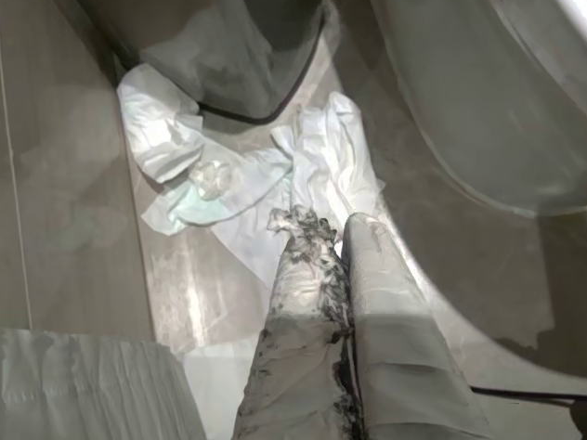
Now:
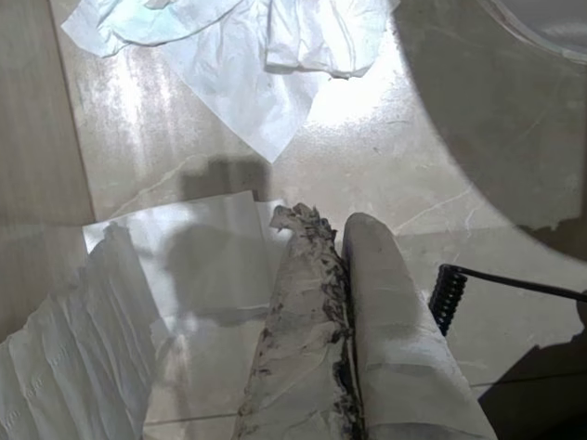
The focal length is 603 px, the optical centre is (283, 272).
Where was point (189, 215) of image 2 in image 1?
[233, 352]
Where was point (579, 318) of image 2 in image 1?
[575, 427]
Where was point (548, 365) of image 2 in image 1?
out of view
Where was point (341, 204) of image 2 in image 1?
hidden
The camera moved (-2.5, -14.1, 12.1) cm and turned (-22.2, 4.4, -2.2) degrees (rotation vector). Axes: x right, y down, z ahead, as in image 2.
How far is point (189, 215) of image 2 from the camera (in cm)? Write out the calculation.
In image 1: (233, 352)
Lens distortion: small
Corrected for the turn = (233, 352) rotated by (22.2, -4.4, 2.2) degrees = (185, 111)
Disparity in y = 111 - 215 = -104 px
Pixels from centre = 111 - 272 = -161 px
Depth = (focal length * move down - pixels from centre * move ahead) / disparity = (603 * (-14.1) - (-161) * 12.1) / (-104) = (-8502.3 - (-1948.1)) / (-104) = -6554.2 / (-104) = 63.0 cm
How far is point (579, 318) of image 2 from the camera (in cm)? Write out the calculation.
In image 1: (575, 427)
Lens distortion: small
Corrected for the turn = (575, 427) rotated by (22.2, -4.4, 2.2) degrees = (512, 198)
Disparity in y = 198 - 318 = -120 px
Pixels from centre = 198 - 272 = -74 px
Depth = (focal length * move down - pixels from centre * move ahead) / disparity = (603 * (-14.1) - (-74) * 12.1) / (-120) = (-8502.3 - (-895.4)) / (-120) = -7606.9 / (-120) = 63.4 cm
